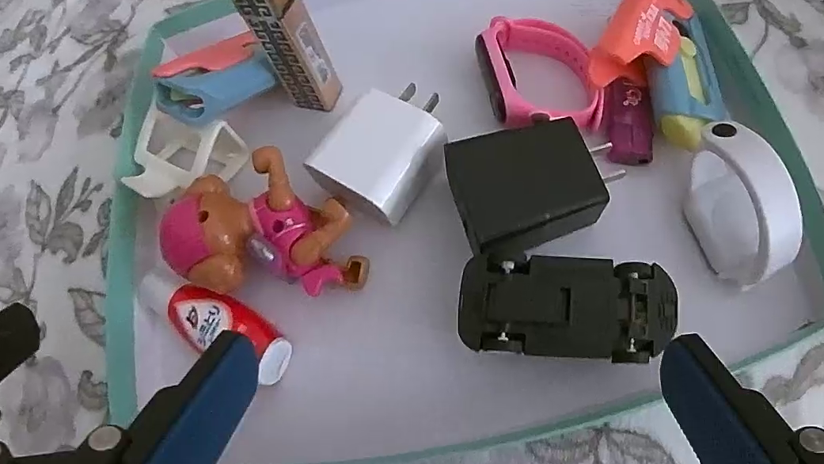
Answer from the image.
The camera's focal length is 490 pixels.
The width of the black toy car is 3.3 cm.
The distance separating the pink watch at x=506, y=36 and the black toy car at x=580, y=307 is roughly 12.5 cm.
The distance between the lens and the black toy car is 15.0 cm.
